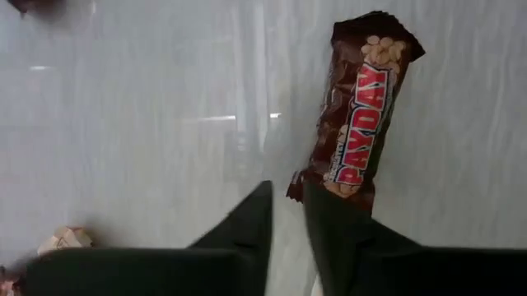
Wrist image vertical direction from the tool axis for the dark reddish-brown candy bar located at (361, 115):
Up.
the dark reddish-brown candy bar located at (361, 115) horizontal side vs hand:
Right.
